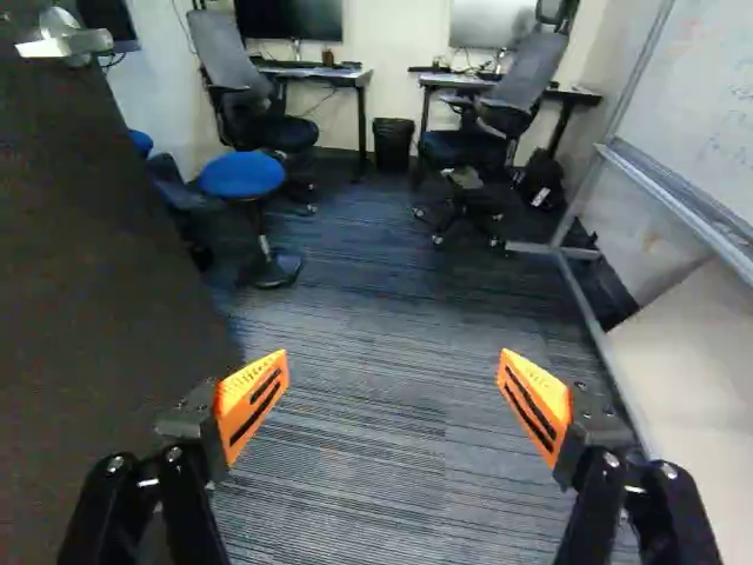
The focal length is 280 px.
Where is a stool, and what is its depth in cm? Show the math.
Position in the image: (241, 177)
Edges: (230, 154), (284, 285)
Size in pixels = √((284 − 230)² + (285 − 154)²) = 142 px
Real size ≈ 60.1 cm
Depth = focal length × real size / size in pixels = 280 × 60.1 / 142 = 118.5 cm
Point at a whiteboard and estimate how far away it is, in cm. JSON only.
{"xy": [688, 117], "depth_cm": 83.7}
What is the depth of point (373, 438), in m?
0.944
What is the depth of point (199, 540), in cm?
7.8
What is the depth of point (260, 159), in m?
1.181
